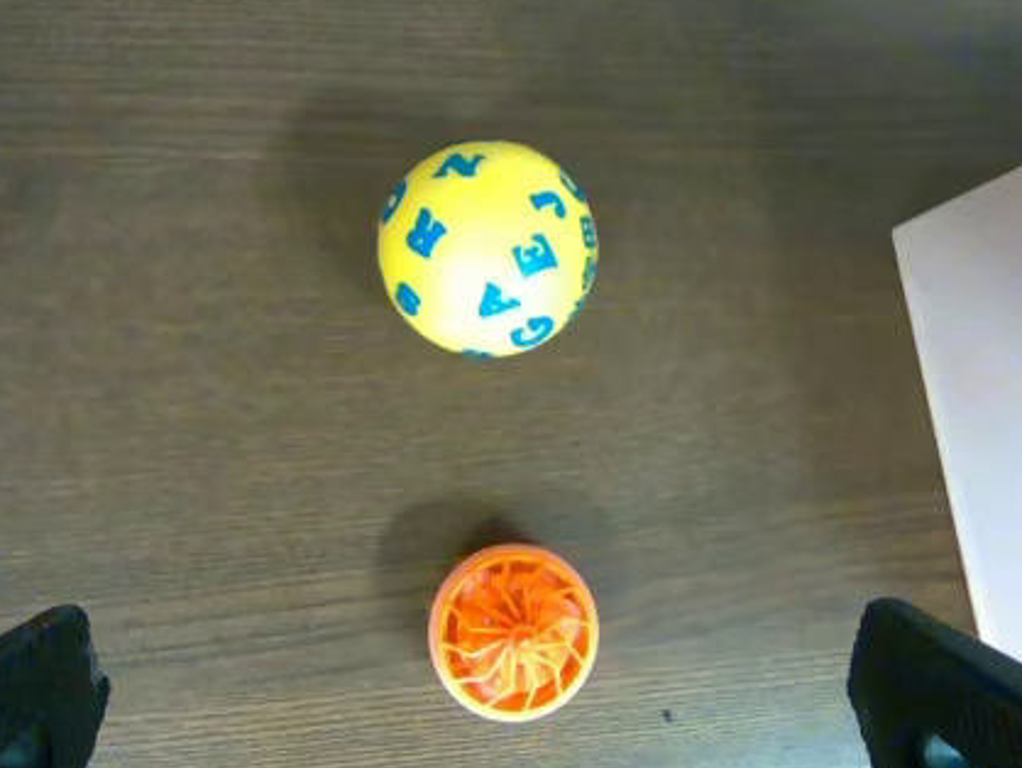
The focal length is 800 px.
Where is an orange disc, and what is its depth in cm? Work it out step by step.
Position in the image: (512, 622)
Edge pixels: (513, 546), (513, 720)
Apparent span = 720 − 546 = 174 px
Real span ≈ 5.1 cm
Distance from the camera = focal length × real span / apparent span = 800 × 5.1 / 174 = 23.4 cm
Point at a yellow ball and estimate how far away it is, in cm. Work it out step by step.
Position in the image: (490, 253)
Edge pixels: (380, 249), (597, 249)
Apparent span = 597 − 380 = 217 px
Real span ≈ 6.3 cm
Distance from the camera = focal length × real span / apparent span = 800 × 6.3 / 217 = 23.2 cm
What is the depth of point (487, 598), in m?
0.240
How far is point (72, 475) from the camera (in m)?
0.253
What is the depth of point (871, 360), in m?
0.296
